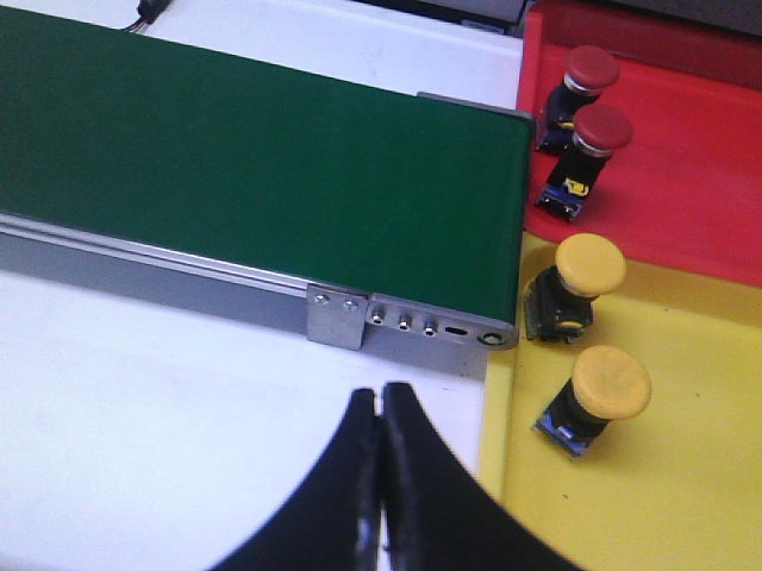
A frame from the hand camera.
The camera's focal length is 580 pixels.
Could you tell me whether the red button near (601, 125) would fit into a gap 8 centimetres wide? (yes/no) -> yes
What's the minimum gripper opening that fits around the yellow button near (610, 380)? (Unit: centimetres) Just the number. -> 3.7
Which of the two, the red button near (601, 125) or the yellow button near (610, 380), is further from the camera? -> red button
